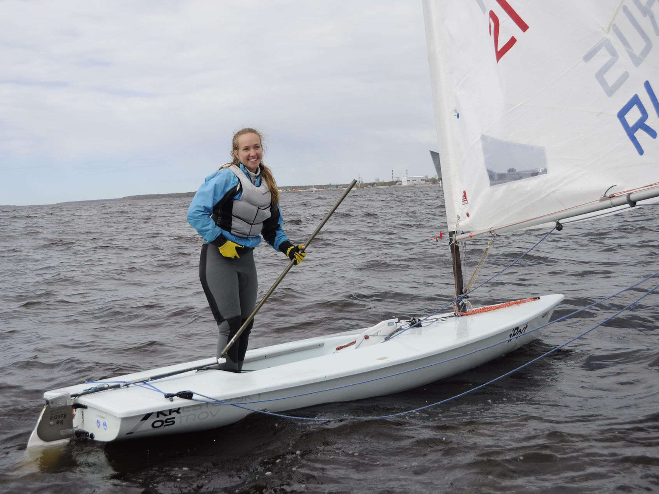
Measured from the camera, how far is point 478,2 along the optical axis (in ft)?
13.2

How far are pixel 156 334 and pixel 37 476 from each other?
126 inches

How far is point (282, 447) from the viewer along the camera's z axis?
132 inches

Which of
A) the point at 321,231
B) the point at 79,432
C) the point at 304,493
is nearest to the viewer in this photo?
the point at 304,493

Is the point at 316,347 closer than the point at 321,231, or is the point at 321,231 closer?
the point at 316,347

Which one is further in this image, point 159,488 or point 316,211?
point 316,211

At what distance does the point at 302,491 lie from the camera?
113 inches

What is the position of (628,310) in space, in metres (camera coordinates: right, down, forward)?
(3.35, 0.71, 5.91)

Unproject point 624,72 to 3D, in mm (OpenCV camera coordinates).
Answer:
(1934, -1147, 3461)

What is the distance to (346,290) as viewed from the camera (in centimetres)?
802

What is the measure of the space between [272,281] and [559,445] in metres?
6.79

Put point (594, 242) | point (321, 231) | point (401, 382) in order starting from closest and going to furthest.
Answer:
point (401, 382)
point (594, 242)
point (321, 231)

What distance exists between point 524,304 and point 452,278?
3569mm

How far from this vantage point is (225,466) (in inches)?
124

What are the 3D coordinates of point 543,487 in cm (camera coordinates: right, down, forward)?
(111, 125, 275)

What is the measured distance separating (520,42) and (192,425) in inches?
139

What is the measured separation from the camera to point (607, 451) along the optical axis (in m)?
3.05

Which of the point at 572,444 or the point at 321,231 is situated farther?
the point at 321,231

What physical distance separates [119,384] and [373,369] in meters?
1.76

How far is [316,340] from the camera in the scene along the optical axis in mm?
4805

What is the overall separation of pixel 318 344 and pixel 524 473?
224 cm

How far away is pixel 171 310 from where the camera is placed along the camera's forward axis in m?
7.45

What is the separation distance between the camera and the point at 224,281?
365 centimetres
